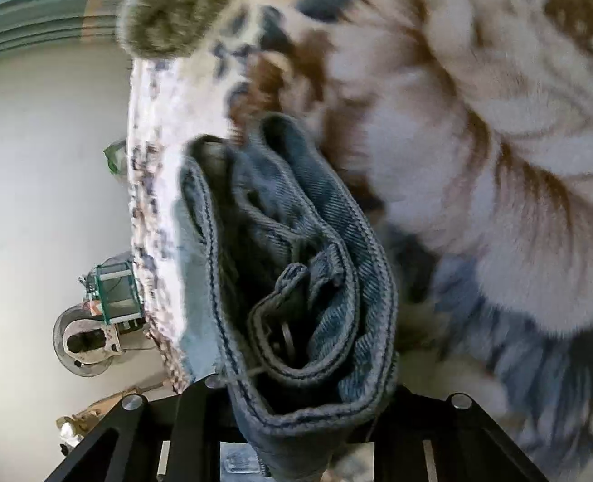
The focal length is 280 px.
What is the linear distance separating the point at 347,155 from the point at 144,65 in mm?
674

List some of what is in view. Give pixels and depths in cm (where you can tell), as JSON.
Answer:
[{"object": "floral cover", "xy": [501, 152], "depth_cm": 7.9}, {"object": "jeans", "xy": [297, 274]}]

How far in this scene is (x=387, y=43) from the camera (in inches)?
4.16

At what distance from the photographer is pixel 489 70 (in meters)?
0.07

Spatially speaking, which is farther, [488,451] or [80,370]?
[80,370]

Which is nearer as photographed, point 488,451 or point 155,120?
point 488,451

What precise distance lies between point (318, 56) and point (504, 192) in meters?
0.12

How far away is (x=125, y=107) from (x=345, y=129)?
87.61 inches

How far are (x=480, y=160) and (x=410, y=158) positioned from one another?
32mm

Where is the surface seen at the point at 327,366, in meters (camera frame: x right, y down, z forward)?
(0.008, 0.033, 0.068)

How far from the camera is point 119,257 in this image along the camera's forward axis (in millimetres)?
1505

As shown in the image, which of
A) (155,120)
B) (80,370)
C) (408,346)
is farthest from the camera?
(80,370)

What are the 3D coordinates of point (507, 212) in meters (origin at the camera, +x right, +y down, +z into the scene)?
(0.077, -0.012, 0.081)

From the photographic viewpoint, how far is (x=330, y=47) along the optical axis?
5.14 inches

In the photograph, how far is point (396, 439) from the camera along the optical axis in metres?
0.05

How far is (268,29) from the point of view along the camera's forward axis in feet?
0.55

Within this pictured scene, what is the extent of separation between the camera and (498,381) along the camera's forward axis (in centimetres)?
8.5

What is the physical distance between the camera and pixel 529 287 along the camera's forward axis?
7.5 centimetres
